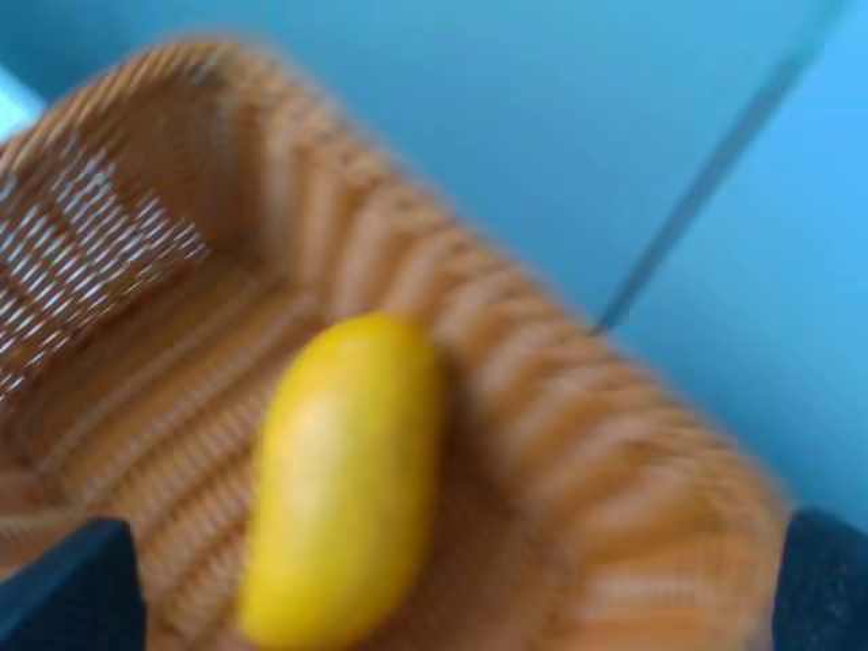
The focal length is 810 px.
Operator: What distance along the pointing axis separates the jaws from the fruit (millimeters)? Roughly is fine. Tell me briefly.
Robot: Roughly 137 mm.
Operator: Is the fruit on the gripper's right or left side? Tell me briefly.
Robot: Left, no doubt.
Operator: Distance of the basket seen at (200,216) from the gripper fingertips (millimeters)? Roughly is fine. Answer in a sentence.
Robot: The gap is 274 mm.
